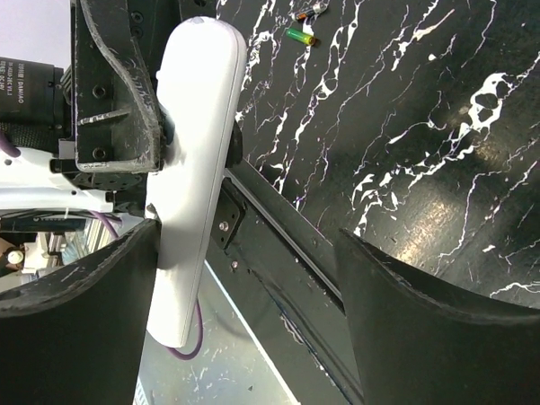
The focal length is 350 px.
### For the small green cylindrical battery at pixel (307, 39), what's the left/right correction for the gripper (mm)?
62 right

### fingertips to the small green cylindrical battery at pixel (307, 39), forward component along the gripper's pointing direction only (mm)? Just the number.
308

